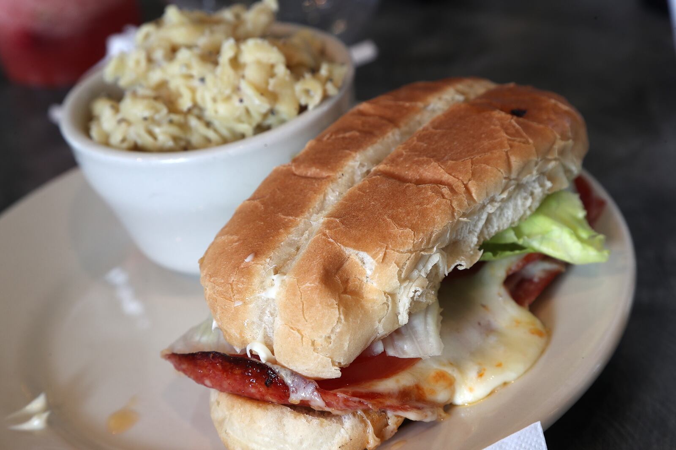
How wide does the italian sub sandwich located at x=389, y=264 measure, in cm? Approx. 10.3 cm
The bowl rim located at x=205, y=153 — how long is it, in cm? Approx. 11.7 cm
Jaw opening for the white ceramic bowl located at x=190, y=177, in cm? Approx. 10.7 cm
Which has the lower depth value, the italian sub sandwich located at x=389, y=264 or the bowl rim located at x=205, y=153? The italian sub sandwich
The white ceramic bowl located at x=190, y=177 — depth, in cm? Approx. 35.3 cm
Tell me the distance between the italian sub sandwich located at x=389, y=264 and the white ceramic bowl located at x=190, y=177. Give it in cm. Approx. 10.5 cm
